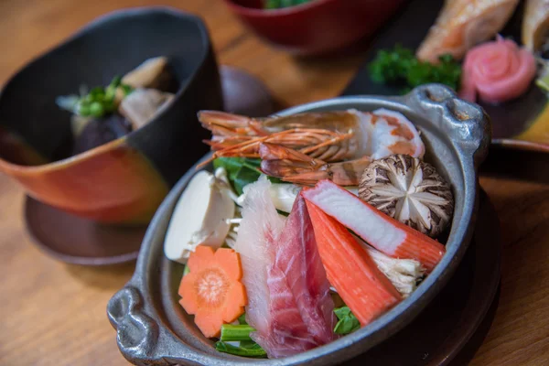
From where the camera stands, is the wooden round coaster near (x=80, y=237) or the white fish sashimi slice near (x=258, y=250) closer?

That's the white fish sashimi slice.

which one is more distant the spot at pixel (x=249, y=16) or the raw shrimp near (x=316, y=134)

The spot at pixel (x=249, y=16) lies farther out.

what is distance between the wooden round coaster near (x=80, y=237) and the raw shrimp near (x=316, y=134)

I get 20.3 cm.

